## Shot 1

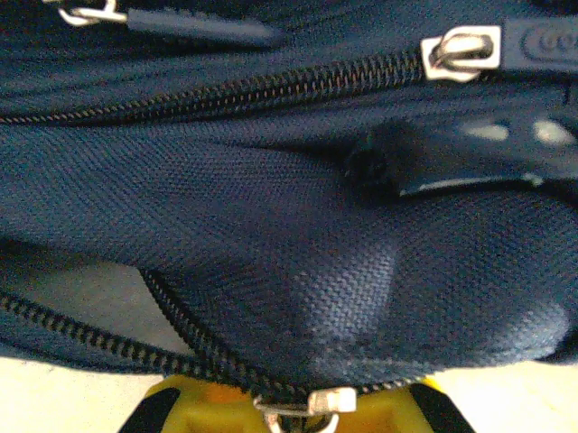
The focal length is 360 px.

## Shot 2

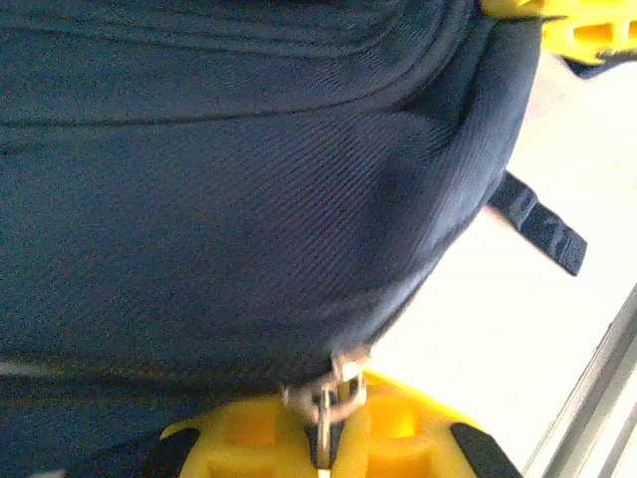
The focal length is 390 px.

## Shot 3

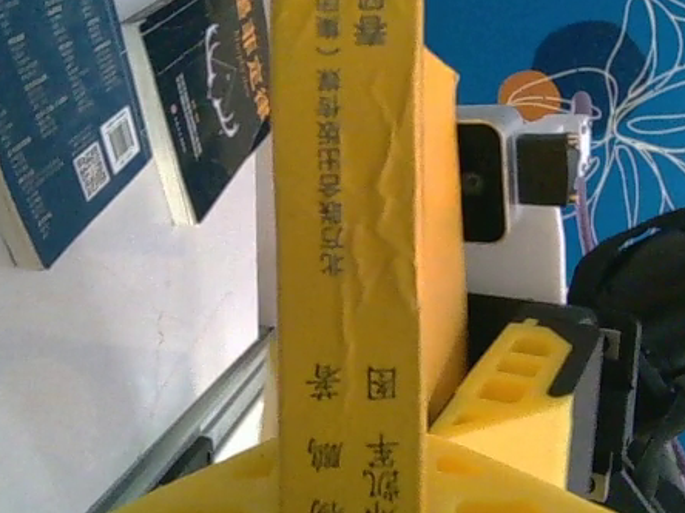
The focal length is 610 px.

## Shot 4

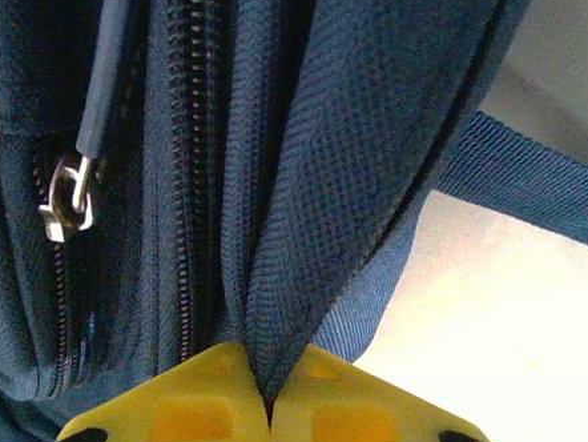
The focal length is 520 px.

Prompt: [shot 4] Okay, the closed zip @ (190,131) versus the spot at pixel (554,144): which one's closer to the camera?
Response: The closed zip @ (190,131)

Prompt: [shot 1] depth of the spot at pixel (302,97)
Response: 3.7 inches

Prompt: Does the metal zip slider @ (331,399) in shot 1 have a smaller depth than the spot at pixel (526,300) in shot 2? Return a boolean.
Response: True

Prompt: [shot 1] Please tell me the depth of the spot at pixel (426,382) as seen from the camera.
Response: 2.6 inches

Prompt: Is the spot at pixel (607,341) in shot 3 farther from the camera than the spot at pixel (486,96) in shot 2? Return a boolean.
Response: True

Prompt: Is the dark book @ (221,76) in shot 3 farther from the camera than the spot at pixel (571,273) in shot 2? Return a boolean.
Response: True

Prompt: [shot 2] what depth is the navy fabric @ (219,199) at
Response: 3.7 inches

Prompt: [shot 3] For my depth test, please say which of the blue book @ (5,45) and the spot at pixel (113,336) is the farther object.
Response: The spot at pixel (113,336)

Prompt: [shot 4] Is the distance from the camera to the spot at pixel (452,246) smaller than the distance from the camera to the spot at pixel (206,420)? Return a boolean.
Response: False

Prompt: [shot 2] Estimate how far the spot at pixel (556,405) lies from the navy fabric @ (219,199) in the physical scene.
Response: 8.5 inches

